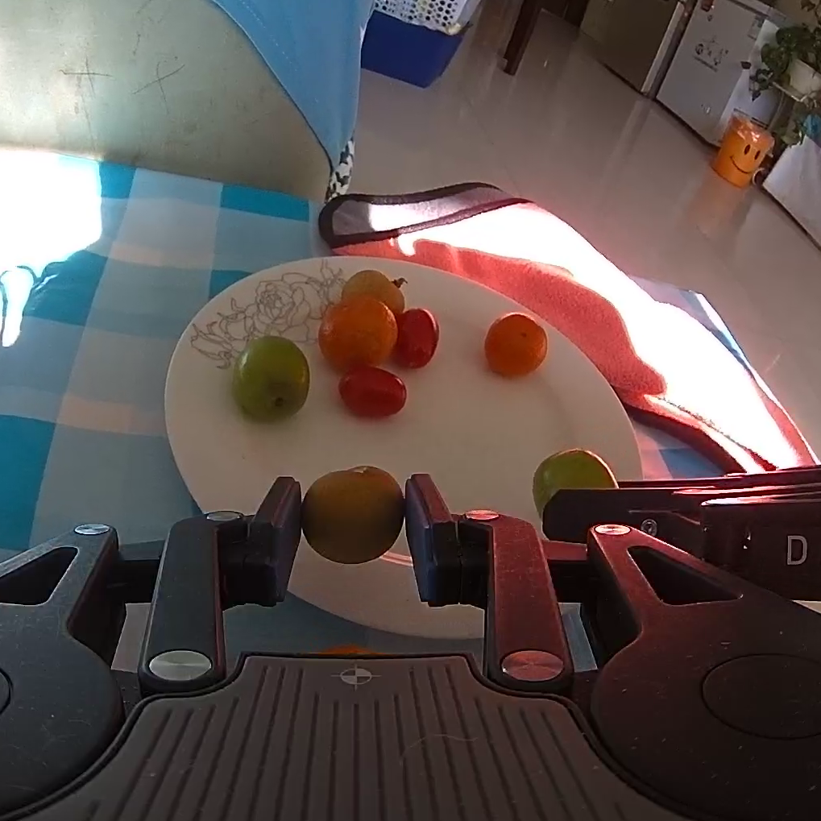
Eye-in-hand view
**Question:** Which 3D move takes the white plate located at x=519, y=426 to the green fruit located at x=271, y=378, stated as camera left/right, up/down and forward/back distances? Give it in inches. Count left and up and forward as positive. Answer in JSON.
**Answer:** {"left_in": 4, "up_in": 1, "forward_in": -2}

**Question:** Hey, can you tell me if the green fruit located at x=271, y=378 is narrower than 2 inches? Answer in JSON.
**Answer:** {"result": true}

**Question:** I need the white plate located at x=519, y=426 at the yellow-orange fruit located at x=355, y=515. Do I move it left or right in the picture? Answer in JSON.
**Answer:** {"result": "left"}

